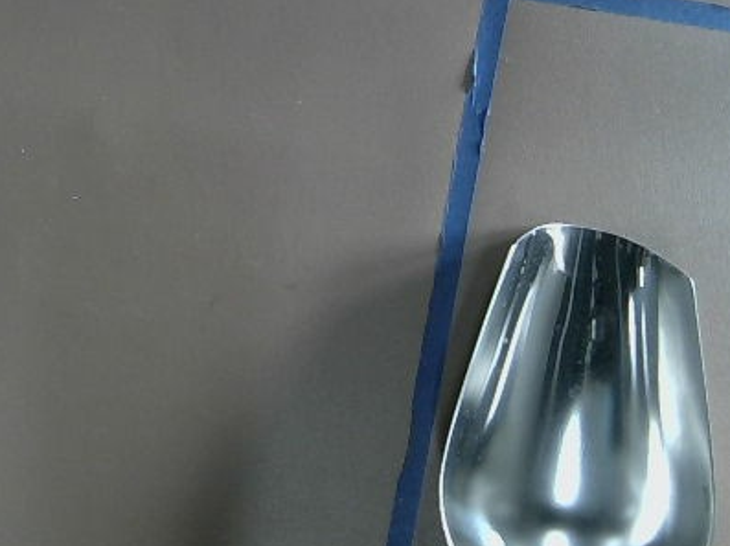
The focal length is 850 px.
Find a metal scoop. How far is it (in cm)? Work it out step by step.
Pixel: (578, 486)
Edges: (453, 420), (707, 420)
Size in the image = 707 - 453 = 254 px
Actual size ≈ 9.8 cm
Distance = focal length * actual size / size in the image = 850 * 9.8 / 254 = 32.8 cm
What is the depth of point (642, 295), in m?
0.331
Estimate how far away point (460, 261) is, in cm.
35.0
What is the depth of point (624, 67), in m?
0.348
